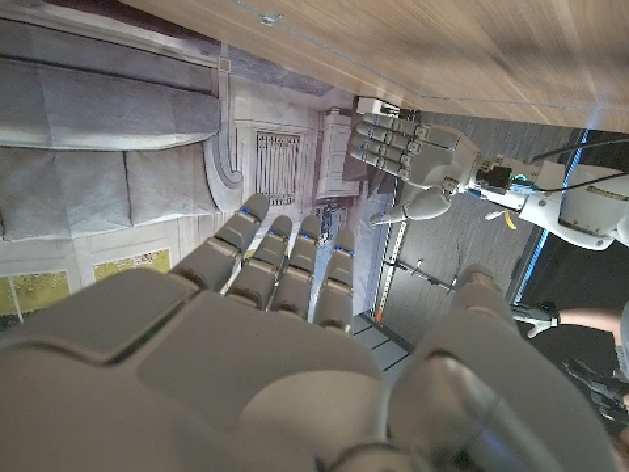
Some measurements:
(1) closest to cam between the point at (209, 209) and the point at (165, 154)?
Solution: the point at (165, 154)
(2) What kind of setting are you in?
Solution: An indoor room with a printed backdrop
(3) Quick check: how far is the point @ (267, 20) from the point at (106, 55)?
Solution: about 31.1 cm
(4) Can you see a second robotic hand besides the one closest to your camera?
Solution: Yes, you can see another one.
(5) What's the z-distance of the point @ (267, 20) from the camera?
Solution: about 44.6 cm
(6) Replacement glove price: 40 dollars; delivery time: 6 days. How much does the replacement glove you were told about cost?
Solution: 40 dollars
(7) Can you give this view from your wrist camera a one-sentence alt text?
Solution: A grey robotic hand reaches out in the foreground, with another robot hand and arm beyond it beside a wood-grain surface.
